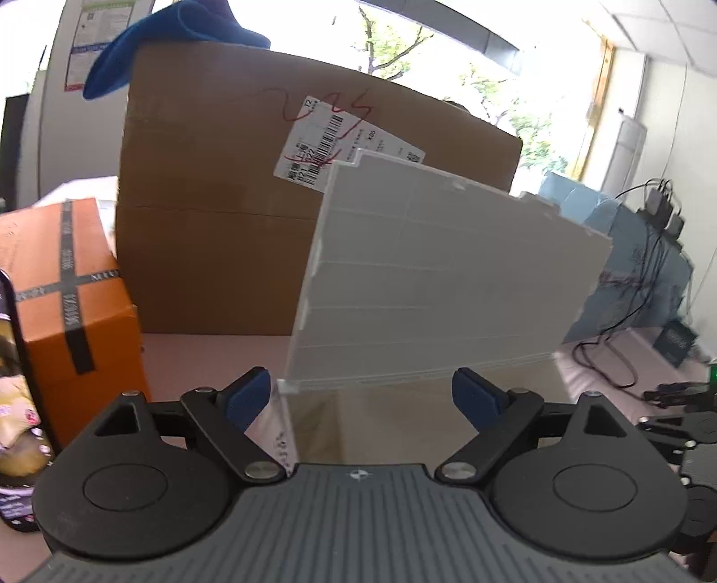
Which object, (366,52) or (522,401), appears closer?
(522,401)

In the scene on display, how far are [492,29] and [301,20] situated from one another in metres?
2.273

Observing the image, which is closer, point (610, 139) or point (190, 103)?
point (190, 103)

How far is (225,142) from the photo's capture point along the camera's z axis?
0.240 m

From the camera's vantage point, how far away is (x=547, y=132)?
3.215 m

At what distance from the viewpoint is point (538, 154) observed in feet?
11.112

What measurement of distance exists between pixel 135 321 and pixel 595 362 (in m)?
0.700

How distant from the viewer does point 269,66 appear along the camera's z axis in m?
0.220

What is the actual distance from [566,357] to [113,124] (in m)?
1.855

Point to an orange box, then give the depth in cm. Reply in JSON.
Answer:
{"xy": [76, 296], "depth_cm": 17.2}

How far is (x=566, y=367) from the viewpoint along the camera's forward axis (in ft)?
1.564

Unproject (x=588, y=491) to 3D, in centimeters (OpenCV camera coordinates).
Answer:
(4.5, 3.9, 4.6)

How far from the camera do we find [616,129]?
1715 millimetres

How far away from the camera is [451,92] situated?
11.115 feet

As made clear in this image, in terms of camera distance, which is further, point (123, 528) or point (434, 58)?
point (434, 58)

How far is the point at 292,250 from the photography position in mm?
317

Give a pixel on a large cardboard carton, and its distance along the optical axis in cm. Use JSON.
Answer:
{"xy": [215, 202], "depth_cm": 26.3}

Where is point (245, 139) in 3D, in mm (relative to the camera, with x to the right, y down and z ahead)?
(-94, -127, 246)

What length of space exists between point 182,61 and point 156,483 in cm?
27.9

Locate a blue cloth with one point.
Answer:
[160,28]
